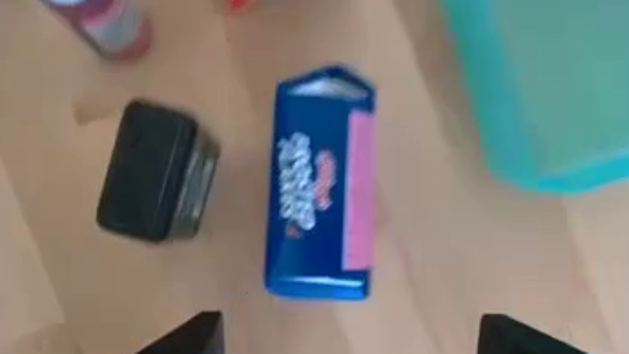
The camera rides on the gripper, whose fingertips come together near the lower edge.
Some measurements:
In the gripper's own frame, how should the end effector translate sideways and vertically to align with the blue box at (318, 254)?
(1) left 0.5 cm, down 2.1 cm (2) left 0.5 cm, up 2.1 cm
(1)
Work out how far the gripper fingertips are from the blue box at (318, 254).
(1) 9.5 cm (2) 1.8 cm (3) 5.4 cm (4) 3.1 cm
(1)
